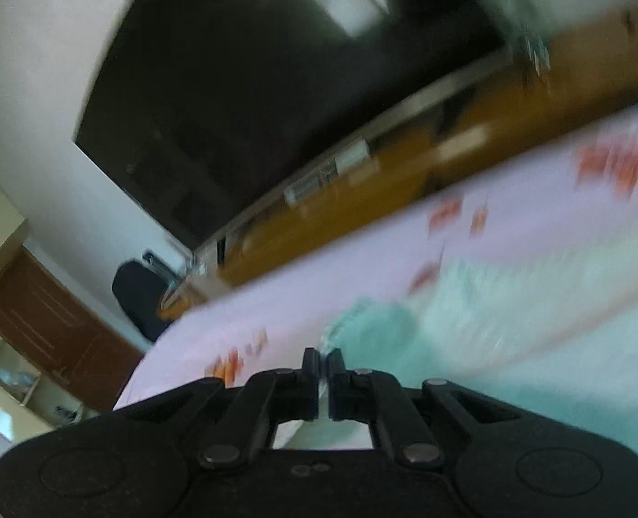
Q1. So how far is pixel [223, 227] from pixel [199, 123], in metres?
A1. Around 0.368 m.

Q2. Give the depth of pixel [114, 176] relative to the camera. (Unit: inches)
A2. Around 41.2 in.

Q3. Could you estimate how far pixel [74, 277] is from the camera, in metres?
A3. Around 2.505 m.

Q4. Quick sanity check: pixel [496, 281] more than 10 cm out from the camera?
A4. Yes.

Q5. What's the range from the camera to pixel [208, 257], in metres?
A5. Around 1.297 m.

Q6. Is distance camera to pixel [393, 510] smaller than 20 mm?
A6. No.

